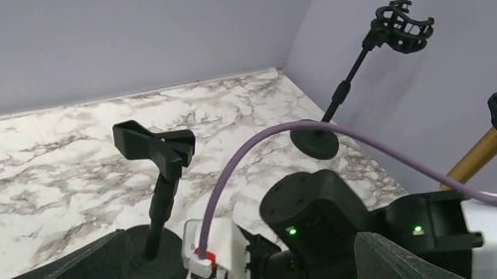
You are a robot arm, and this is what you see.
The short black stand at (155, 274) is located 15.2 inches from the end effector's fingertips.
